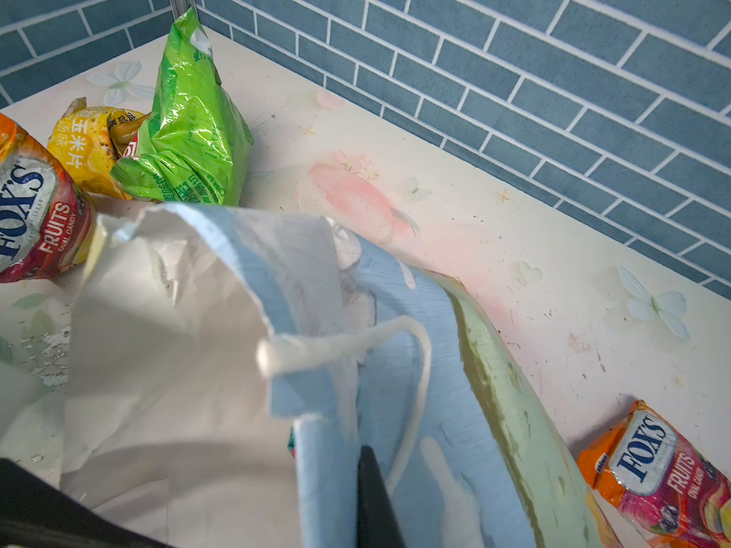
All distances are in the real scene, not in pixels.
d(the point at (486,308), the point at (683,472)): 22.0 centimetres
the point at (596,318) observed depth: 43.4 centimetres
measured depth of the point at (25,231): 24.1 centimetres
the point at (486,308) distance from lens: 40.3 centimetres
